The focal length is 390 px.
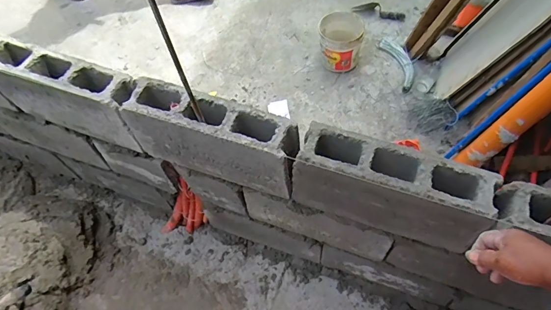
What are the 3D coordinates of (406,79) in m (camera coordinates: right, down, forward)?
(0.612, -0.351, 1.798)

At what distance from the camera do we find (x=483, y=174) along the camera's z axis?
0.725 metres

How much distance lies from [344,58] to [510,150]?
79.4cm

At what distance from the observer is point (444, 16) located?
1.624m

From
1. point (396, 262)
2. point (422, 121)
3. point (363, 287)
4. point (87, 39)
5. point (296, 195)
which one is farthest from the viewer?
point (87, 39)

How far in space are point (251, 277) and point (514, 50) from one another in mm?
1224

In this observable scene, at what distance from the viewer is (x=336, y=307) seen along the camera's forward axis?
1.293 meters

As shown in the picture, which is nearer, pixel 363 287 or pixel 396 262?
pixel 396 262

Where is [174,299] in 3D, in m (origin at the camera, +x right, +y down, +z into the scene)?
(-0.342, 0.491, 1.354)

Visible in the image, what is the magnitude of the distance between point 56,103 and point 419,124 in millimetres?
1303

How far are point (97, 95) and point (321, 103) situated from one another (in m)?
1.060

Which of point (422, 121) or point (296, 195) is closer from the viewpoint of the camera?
point (296, 195)

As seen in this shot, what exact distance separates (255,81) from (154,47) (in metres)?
0.556

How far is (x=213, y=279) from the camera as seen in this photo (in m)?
1.381

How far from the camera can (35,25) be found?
84.81 inches

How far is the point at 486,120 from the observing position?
1328 millimetres

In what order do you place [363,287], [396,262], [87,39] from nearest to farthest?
[396,262], [363,287], [87,39]

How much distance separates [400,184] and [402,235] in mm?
200

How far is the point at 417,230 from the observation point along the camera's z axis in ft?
2.729

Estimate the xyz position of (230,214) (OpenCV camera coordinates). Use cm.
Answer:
(-13.7, 18.3, 121.6)

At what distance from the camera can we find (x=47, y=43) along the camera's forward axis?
2069 mm

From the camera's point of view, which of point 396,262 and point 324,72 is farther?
point 324,72

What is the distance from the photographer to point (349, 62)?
5.931ft
